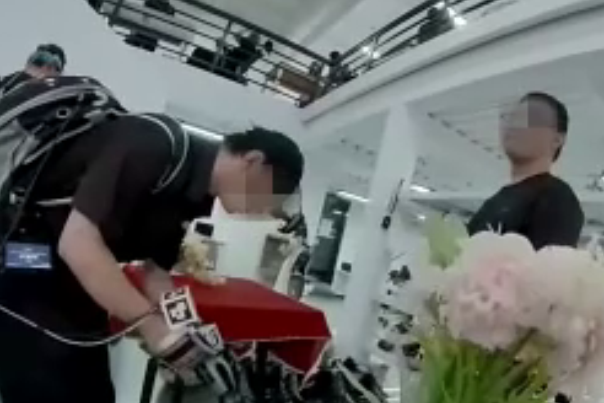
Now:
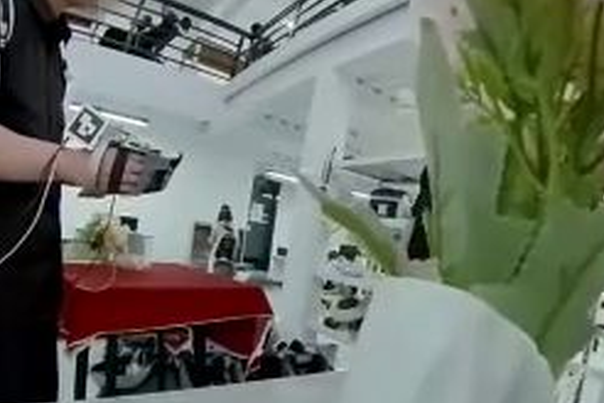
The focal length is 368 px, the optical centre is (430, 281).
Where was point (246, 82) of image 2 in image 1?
[323, 108]
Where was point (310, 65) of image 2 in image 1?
[384, 98]
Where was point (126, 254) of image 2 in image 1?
[204, 269]
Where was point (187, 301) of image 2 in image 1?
[255, 318]
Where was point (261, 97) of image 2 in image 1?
[336, 123]
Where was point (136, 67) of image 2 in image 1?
[220, 86]
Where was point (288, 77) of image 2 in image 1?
[362, 108]
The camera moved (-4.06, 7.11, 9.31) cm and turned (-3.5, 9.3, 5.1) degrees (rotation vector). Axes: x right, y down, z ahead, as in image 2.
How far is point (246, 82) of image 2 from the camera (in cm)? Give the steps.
Match in image 1: (323, 108)
Lens distortion: too large to triangulate
Estimated depth ≈ 356.4 cm
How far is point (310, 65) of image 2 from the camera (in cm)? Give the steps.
Match in image 1: (384, 98)
Lens distortion: too large to triangulate
Estimated depth ≈ 285.9 cm
